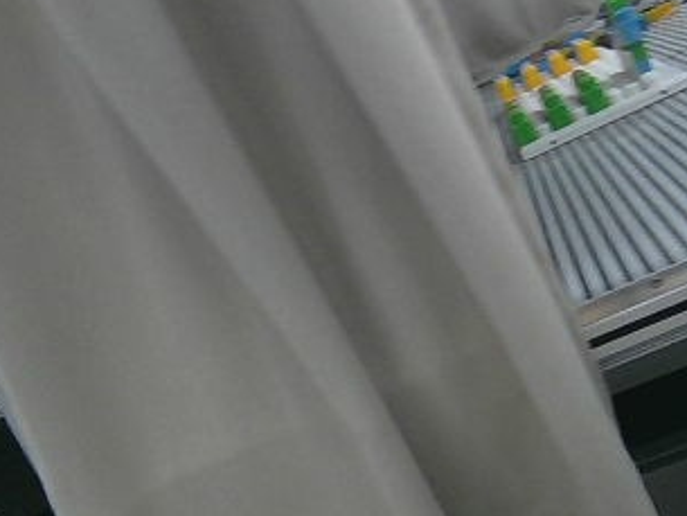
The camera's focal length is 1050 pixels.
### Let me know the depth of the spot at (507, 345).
Approximately 87 centimeters.

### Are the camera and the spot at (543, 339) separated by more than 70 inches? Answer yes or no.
No.

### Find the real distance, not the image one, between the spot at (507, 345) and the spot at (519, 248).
Approximately 8 centimeters.

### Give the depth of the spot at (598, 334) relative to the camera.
Approximately 96 centimeters.

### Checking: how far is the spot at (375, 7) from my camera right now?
Approximately 84 centimeters.

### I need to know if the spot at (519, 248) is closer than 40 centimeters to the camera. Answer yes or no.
No.

